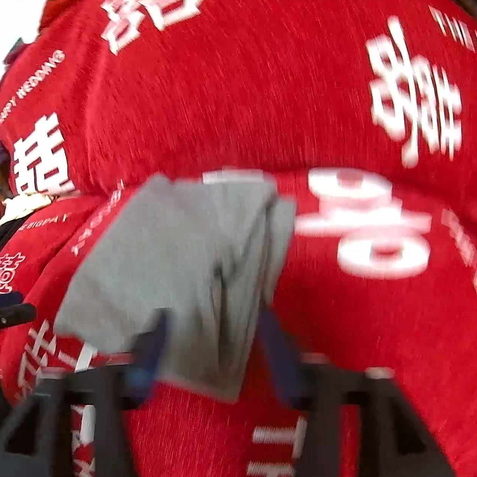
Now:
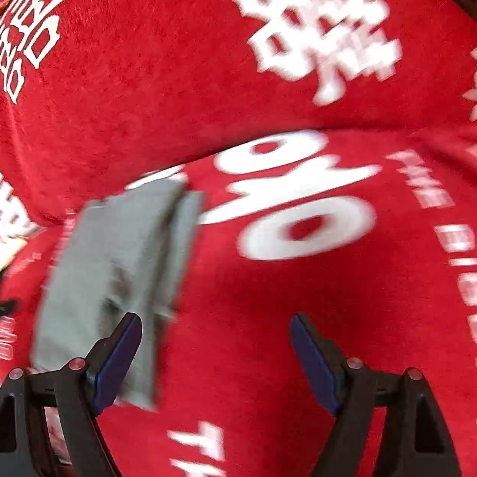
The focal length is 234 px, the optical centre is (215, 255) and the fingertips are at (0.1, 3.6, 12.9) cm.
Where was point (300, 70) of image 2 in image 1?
[397, 127]
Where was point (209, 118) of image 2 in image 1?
[314, 138]
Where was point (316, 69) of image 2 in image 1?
[408, 131]
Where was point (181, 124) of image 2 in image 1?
[288, 134]
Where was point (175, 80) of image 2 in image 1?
[298, 95]
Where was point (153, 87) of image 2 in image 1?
[276, 93]
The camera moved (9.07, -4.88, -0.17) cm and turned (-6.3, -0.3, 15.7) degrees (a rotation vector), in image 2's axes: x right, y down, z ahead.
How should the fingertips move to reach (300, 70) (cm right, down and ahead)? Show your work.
Same point in image 1: (397, 127)
Lens distortion: too large to triangulate
Estimated depth: about 18.1 cm
Right of the camera: about 9.2 cm
Down from the camera: about -20.1 cm
From the fingertips = (right, down, depth) - fingertips = (9.2, -20.1, 18.1) - (0.1, 3.6, 12.9) = (9.1, -23.7, 5.2) cm
Between the fingers? no
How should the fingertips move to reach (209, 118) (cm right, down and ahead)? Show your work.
Same point in image 1: (314, 138)
Lens distortion: too large to triangulate
Estimated depth: about 25.5 cm
Right of the camera: about -0.7 cm
Down from the camera: about -17.0 cm
From the fingertips = (right, down, depth) - fingertips = (-0.7, -17.0, 25.5) - (0.1, 3.6, 12.9) = (-0.8, -20.6, 12.6) cm
Between the fingers? no
